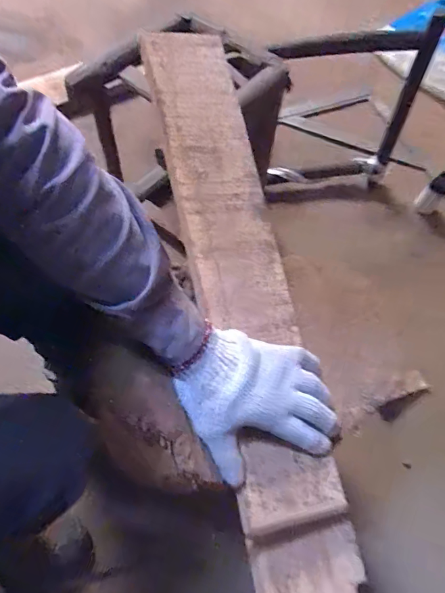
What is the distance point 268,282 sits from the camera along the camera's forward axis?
0.513 metres

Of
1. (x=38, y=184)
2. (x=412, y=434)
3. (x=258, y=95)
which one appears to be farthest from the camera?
(x=412, y=434)

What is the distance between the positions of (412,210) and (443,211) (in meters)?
0.082

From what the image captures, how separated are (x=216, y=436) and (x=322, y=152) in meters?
0.999

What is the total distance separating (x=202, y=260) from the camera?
0.505 metres

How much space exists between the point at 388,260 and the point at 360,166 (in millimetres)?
258

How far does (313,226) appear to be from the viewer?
112.4 cm

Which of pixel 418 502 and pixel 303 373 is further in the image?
pixel 418 502

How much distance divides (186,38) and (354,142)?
726 millimetres

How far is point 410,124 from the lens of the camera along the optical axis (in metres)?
1.260

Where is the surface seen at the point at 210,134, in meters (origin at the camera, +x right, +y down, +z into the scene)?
(-0.016, -0.224, 0.580)

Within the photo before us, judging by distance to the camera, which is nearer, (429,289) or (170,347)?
(170,347)

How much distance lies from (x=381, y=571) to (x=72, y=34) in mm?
1841

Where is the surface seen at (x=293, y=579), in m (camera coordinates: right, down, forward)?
(0.069, 0.274, 0.395)

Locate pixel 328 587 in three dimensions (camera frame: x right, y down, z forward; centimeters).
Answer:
(10.3, 28.4, 39.8)

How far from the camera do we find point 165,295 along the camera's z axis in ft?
1.238

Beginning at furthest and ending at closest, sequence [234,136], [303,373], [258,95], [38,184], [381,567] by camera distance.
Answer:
[381,567]
[258,95]
[234,136]
[303,373]
[38,184]

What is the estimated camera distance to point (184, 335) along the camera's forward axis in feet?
1.268

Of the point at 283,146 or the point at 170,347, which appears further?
the point at 283,146

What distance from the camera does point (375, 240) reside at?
110.0 centimetres

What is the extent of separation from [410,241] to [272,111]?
21.05 inches

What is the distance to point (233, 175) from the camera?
0.562m

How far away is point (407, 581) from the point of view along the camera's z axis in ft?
2.806
